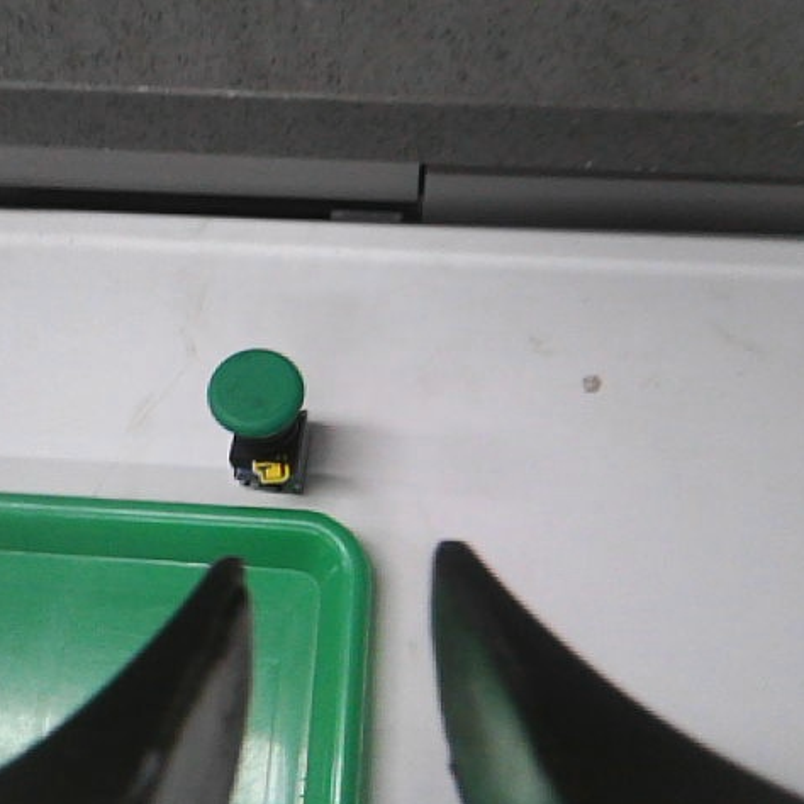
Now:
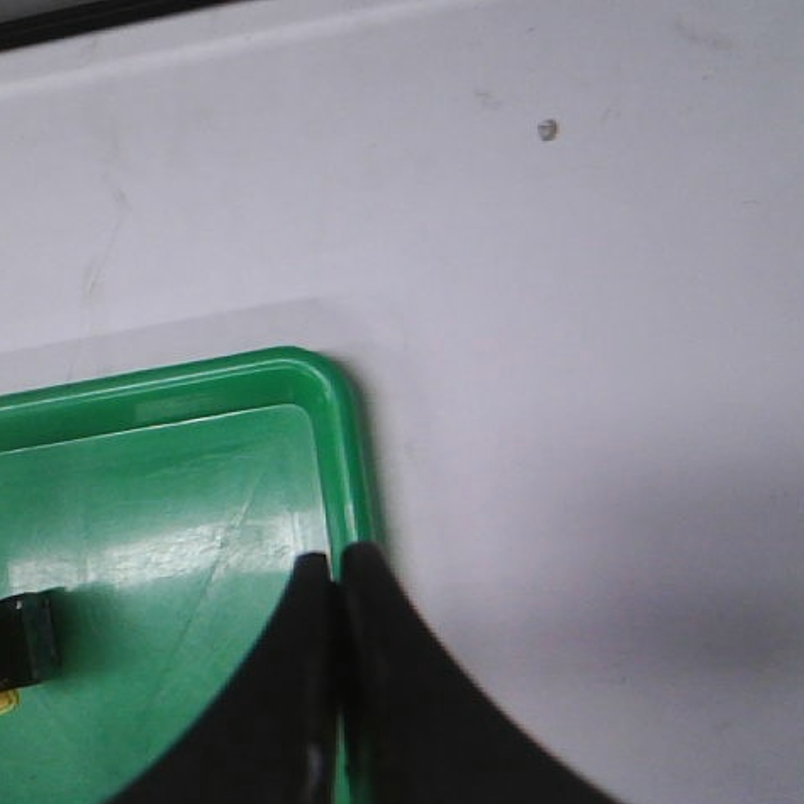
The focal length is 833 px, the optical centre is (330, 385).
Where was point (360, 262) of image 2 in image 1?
[399, 455]
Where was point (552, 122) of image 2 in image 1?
[596, 378]
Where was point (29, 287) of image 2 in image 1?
[84, 405]
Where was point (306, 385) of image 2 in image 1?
[325, 556]
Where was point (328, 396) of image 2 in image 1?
[345, 573]
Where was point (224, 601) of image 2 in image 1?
hidden
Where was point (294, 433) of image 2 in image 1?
[299, 603]
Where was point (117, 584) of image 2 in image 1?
hidden
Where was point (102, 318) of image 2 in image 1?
[143, 448]
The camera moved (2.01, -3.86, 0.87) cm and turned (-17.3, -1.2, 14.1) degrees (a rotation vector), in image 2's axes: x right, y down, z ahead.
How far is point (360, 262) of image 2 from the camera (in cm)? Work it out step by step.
Same point in image 1: (399, 455)
Lens distortion: small
With the camera's turn undone = (399, 455) rotated by (17.3, 1.2, -14.1) degrees = (402, 181)
Shift in y = 181 - 262 = -81 px
Pixels from centre = 181 - 385 = -204 px
Depth = (focal length * move down - pixels from centre * move ahead) / shift = (833 * (-3.86) - (-204) * 0.87) / (-81) = (-3215.38 - (-177.48)) / (-81) = -3037.9 / (-81) = 37.5 cm
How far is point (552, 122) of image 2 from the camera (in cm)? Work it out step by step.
Same point in image 1: (596, 378)
Lens distortion: small
With the camera's turn undone = (596, 378) rotated by (17.3, 1.2, -14.1) degrees = (590, 46)
Shift in y = 46 - 122 = -76 px
Pixels from centre = 46 - 385 = -339 px
Depth = (focal length * move down - pixels from centre * move ahead) / shift = (833 * (-3.86) - (-339) * 0.87) / (-76) = (-3215.38 - (-294.93)) / (-76) = -2920.45 / (-76) = 38.4 cm
